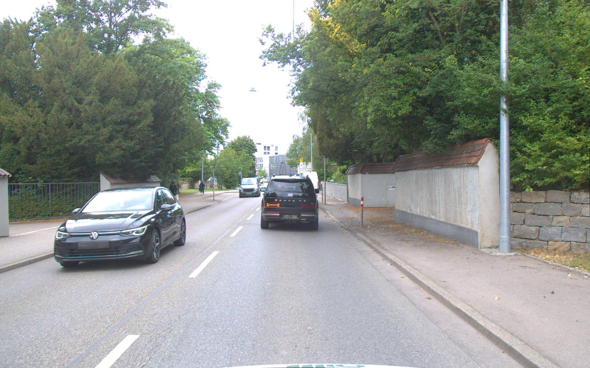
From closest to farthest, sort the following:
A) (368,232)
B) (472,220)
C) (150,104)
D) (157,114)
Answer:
(472,220) → (368,232) → (150,104) → (157,114)

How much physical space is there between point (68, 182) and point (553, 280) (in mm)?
21379

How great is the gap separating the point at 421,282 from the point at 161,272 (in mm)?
4281

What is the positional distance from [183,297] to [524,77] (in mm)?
7511

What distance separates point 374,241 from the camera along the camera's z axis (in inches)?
487

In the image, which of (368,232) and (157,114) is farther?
(157,114)

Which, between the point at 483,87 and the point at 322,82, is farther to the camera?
the point at 322,82

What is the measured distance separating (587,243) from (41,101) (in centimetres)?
2315

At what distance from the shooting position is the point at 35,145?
71.9 feet

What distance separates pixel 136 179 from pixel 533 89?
22.6 m

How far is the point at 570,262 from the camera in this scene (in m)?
8.31

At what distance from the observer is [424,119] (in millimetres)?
12807

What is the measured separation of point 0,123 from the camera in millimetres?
23627

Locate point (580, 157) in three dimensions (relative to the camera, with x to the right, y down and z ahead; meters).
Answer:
(5.11, -0.41, 9.03)

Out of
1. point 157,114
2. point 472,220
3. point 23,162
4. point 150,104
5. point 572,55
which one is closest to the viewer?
point 572,55

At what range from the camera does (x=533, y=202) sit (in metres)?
9.97

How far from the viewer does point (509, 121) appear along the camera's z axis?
31.8 ft

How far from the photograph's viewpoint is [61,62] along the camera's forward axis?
22.5 meters

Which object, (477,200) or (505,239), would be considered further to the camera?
(477,200)

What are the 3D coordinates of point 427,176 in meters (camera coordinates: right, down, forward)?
(3.65, -0.12, 14.17)

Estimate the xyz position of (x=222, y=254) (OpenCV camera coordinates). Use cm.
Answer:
(-164, 149, 1056)

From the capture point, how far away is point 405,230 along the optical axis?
14.5 metres

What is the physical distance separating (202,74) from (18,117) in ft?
125
